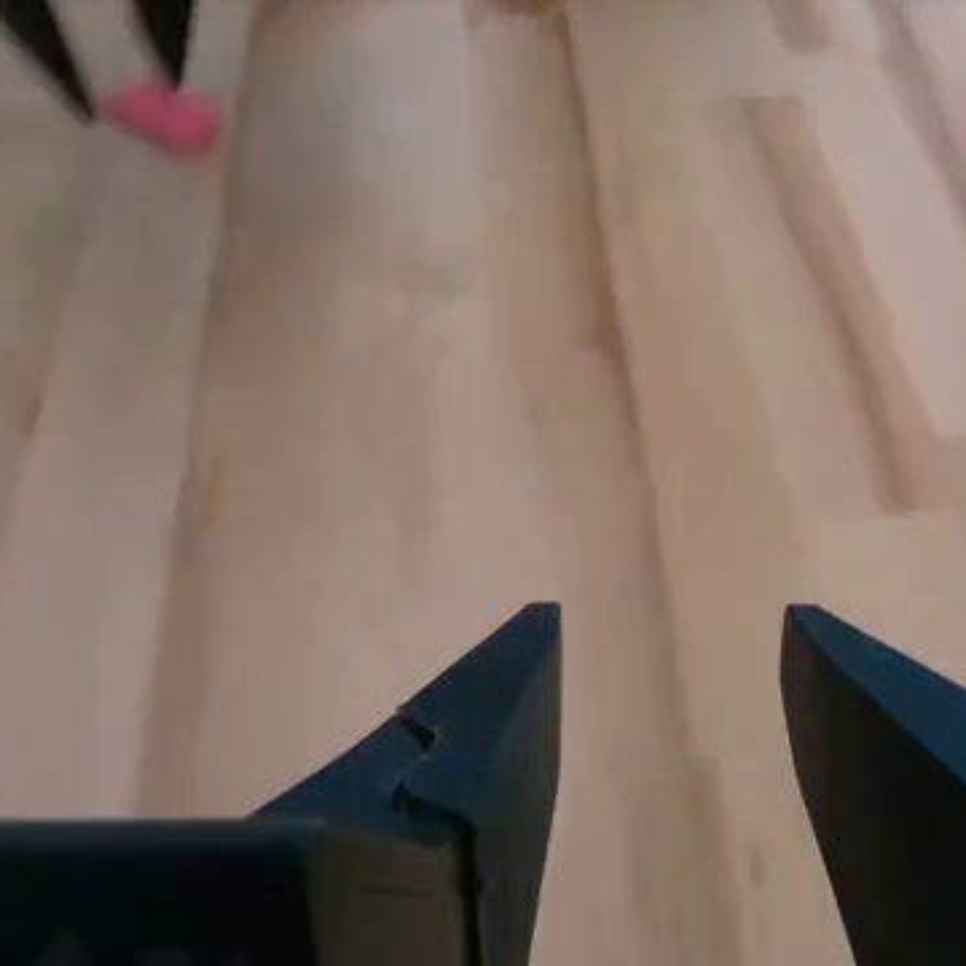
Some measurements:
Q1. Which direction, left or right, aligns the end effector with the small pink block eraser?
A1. Left, as far as I can tell.

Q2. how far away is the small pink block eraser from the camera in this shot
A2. The small pink block eraser sits about 33.4 centimetres away.

